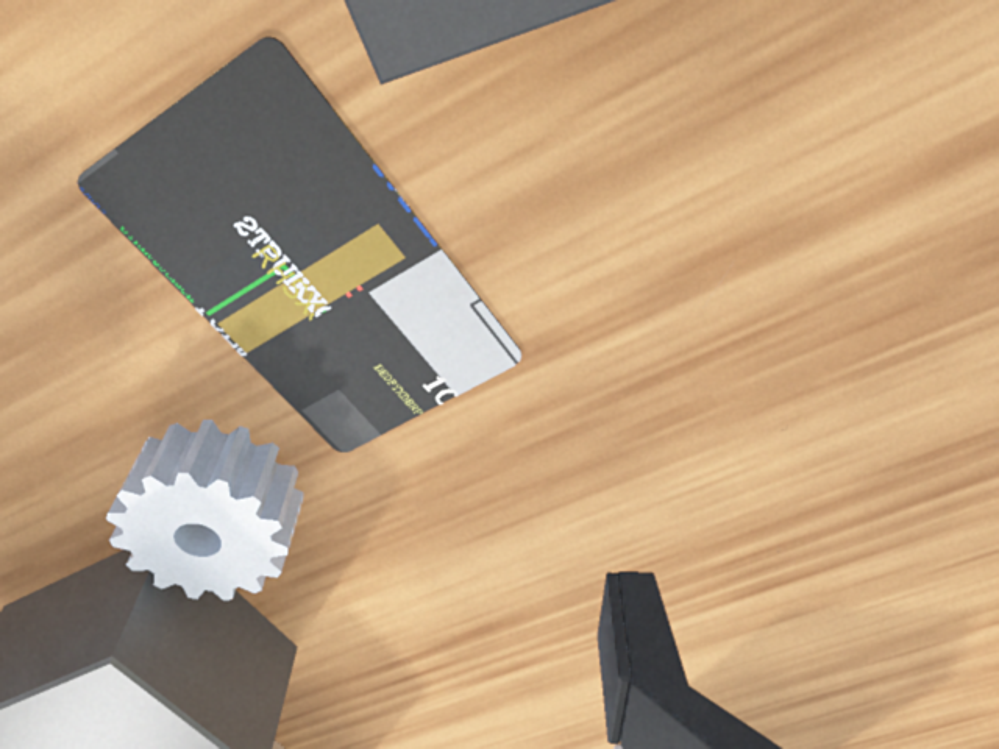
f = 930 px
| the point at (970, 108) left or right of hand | Right |
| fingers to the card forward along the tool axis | 77 mm |
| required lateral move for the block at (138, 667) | Left |
